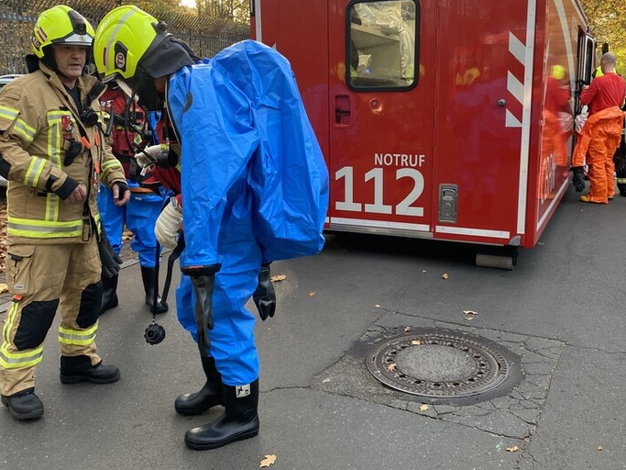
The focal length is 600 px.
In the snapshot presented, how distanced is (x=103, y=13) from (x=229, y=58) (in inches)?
417

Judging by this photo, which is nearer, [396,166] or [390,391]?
[390,391]

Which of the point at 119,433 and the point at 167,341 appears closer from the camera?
the point at 119,433

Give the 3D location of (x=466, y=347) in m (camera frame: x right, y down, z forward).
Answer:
(1.01, 0.74, 3.93)

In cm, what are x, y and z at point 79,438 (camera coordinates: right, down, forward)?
(-115, 100, 307)

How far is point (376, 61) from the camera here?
18.1 ft

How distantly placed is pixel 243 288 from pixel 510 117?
331cm

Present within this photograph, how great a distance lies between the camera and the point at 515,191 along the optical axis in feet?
17.0

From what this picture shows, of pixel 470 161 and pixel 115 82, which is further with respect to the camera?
pixel 470 161

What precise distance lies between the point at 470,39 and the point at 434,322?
8.07 feet

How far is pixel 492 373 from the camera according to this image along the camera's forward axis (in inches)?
141

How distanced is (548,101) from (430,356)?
9.97ft

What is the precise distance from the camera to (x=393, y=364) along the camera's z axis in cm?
371

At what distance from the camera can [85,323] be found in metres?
3.56

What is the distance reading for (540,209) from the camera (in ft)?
18.3

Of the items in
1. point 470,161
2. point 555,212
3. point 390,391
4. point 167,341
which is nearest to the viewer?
point 390,391

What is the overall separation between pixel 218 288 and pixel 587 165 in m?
7.54

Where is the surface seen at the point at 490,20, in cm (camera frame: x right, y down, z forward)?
(150, -180, 492)

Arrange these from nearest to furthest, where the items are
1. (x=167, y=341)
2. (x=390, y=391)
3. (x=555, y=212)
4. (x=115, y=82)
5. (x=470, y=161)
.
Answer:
(x=115, y=82) < (x=390, y=391) < (x=167, y=341) < (x=470, y=161) < (x=555, y=212)

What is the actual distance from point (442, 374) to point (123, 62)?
2.44 meters

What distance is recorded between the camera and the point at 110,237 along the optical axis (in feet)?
15.3

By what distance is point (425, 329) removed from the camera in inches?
168

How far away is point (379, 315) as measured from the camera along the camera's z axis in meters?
4.54
